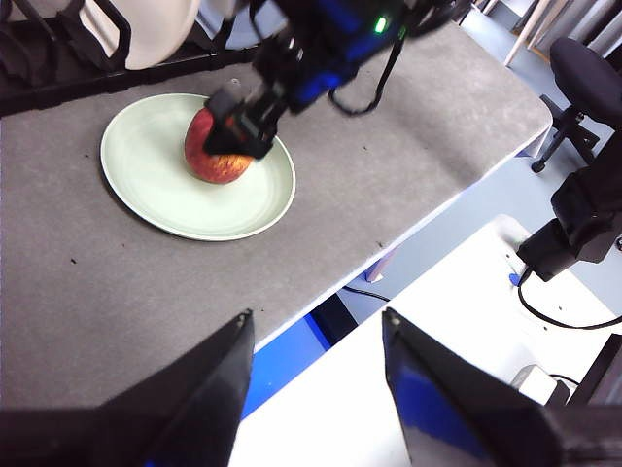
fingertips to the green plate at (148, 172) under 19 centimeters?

No

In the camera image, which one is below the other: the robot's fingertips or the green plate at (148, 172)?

The robot's fingertips

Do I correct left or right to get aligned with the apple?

Left

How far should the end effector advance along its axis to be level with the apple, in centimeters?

About 33.0 centimeters

